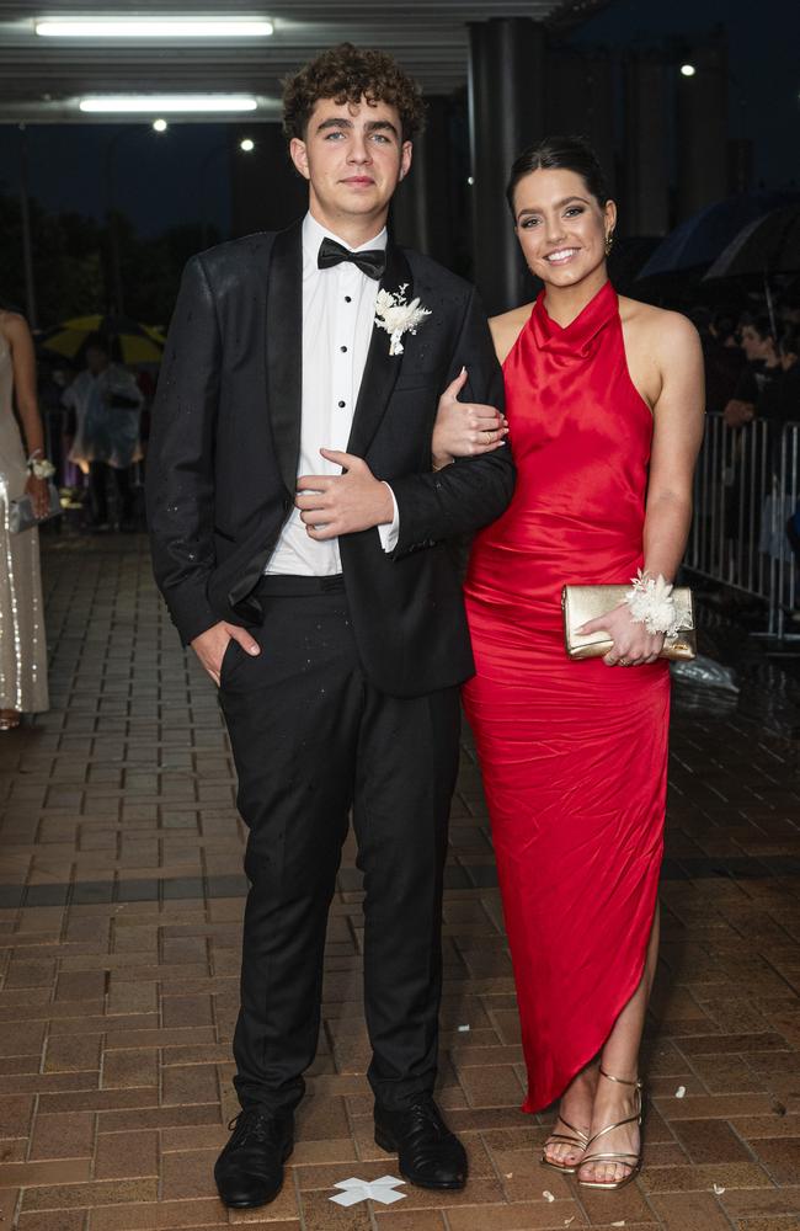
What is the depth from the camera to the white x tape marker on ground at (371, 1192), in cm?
364.3
